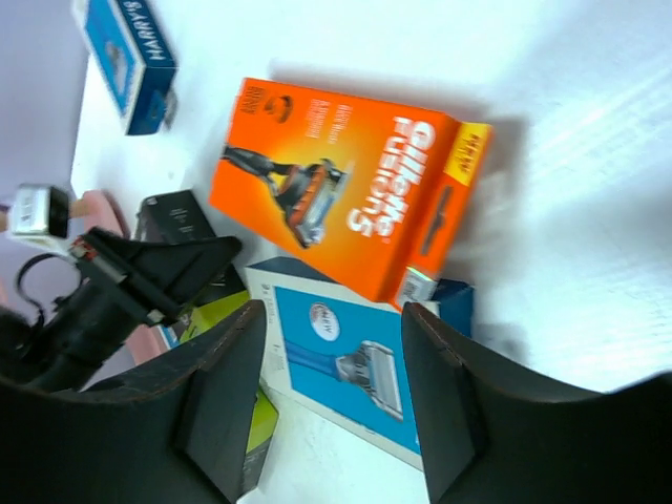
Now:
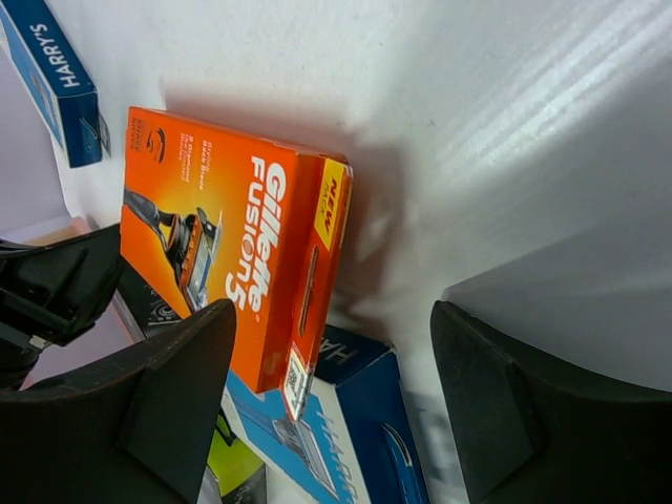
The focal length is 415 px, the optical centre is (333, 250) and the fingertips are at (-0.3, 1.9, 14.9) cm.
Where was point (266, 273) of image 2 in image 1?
[401, 205]
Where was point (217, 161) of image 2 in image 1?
[354, 120]
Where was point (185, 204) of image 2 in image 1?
[306, 156]
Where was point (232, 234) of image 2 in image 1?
[362, 178]
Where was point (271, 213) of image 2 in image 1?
[413, 159]
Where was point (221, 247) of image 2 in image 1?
[347, 188]
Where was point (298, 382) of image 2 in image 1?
[420, 290]
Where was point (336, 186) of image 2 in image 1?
[478, 139]
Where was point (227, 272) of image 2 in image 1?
[351, 208]
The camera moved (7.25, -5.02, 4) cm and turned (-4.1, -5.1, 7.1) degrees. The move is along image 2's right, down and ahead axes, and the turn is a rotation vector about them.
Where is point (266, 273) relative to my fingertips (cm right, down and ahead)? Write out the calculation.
Match in image 1: (401, 205)
Lens distortion: small
Corrected for the turn = (401, 205) rotated by (4.1, 5.1, -7.1) degrees = (432, 163)
Parallax in x = 432 - 266 = 166 px
Pixels from centre = 432 - 333 = 99 px
Depth = (focal length * move right - pixels from centre * move ahead) / parallax = (415 * 7.25 - 99 * 4) / 166 = (3008.75 - 396) / 166 = 2612.75 / 166 = 15.7 cm
Right of the camera = (x - centre x) * depth / focal length = (266 - 333) * 15.7 / 415 = -2.5 cm
Down from the camera = (y - centre y) * depth / focal length = (273 - 250) * 15.7 / 415 = 0.9 cm
Offset = (right, down, depth) - fingertips = (-2.5, 0.9, 15.7) - (-0.3, 1.9, 14.9) = (-2.2, -1.0, 0.8) cm
Between the fingers? maybe
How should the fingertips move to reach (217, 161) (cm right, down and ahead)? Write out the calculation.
Match in image 1: (354, 120)
Lens distortion: small
Corrected for the turn = (354, 120) rotated by (4.1, 5.1, -7.1) degrees = (374, 82)
Parallax in x = 374 - 217 = 157 px
Pixels from centre = 374 - 333 = 41 px
Depth = (focal length * move right - pixels from centre * move ahead) / parallax = (415 * 7.25 - 41 * 4) / 157 = (3008.75 - 164) / 157 = 2844.75 / 157 = 18.1 cm
Right of the camera = (x - centre x) * depth / focal length = (217 - 333) * 18.1 / 415 = -5.1 cm
Down from the camera = (y - centre y) * depth / focal length = (161 - 250) * 18.1 / 415 = -3.9 cm
Offset = (right, down, depth) - fingertips = (-5.1, -3.9, 18.1) - (-0.3, 1.9, 14.9) = (-4.8, -5.8, 3.2) cm
Between the fingers? no
